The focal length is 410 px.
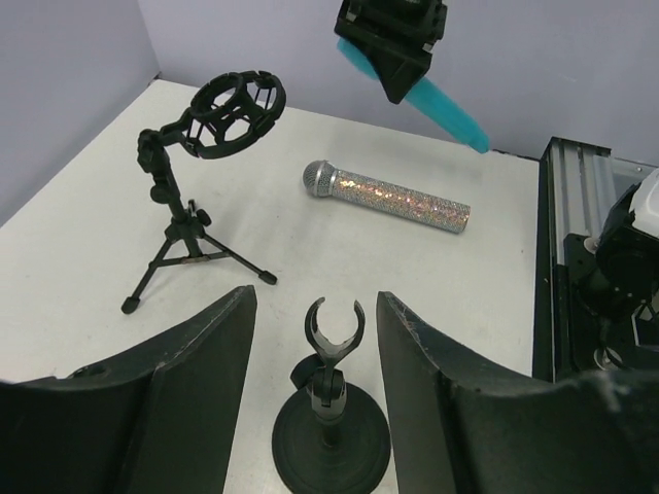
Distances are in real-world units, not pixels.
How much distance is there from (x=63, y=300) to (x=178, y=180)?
226 millimetres

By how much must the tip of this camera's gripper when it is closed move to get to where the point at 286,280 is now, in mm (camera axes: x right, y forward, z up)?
(-46, 357, -19)

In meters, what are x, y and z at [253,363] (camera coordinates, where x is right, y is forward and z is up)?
(-0.081, 0.444, -0.123)

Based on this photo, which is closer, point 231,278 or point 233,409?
point 233,409

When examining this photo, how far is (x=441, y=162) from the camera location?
2.102 ft

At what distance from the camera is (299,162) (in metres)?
0.635

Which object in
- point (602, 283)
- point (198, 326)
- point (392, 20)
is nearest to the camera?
point (198, 326)

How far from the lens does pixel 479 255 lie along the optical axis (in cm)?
53.5

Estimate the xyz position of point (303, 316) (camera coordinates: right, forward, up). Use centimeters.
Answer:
(-2.8, 47.8, -7.6)

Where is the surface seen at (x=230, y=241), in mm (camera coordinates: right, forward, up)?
(-130, 541, 14)

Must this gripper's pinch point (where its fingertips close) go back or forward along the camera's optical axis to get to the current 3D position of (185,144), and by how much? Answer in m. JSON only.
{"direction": "forward", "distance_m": 0.185}

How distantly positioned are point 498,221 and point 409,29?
1.003 ft

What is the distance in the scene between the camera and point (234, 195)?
1.941 feet

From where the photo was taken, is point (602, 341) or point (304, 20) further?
point (304, 20)

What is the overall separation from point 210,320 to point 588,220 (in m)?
0.620

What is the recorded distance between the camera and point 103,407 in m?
0.053

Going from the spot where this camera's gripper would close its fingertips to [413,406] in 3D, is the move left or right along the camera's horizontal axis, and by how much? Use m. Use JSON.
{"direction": "right", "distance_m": 0.023}

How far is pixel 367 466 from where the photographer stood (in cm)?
37.7

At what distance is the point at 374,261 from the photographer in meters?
0.526

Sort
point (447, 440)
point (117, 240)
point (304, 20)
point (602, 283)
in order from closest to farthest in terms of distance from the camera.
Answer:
point (447, 440)
point (602, 283)
point (117, 240)
point (304, 20)

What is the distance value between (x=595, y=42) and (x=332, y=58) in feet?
1.249

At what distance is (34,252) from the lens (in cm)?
52.4

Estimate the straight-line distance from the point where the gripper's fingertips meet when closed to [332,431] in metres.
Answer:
0.263

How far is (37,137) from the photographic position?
0.579 m

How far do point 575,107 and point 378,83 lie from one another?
0.310m

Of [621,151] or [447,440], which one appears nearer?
[447,440]

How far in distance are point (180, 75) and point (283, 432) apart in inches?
27.54
